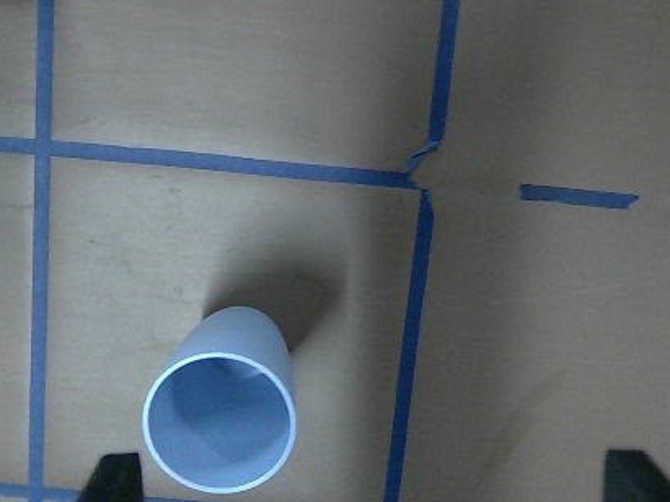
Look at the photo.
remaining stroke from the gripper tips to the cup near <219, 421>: 0.28 m
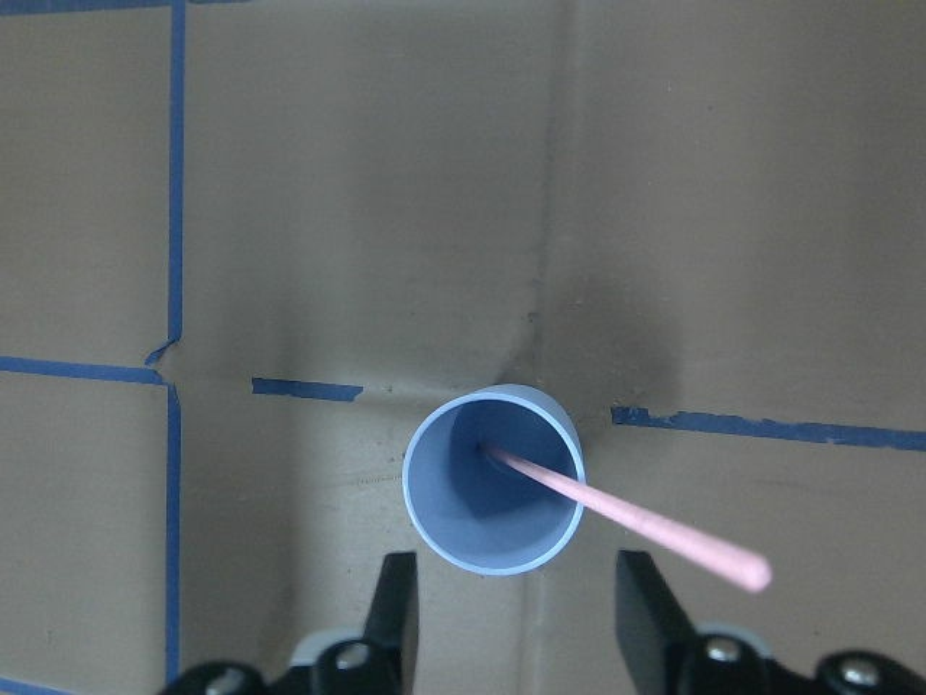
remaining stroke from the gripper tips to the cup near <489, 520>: 0.17 m
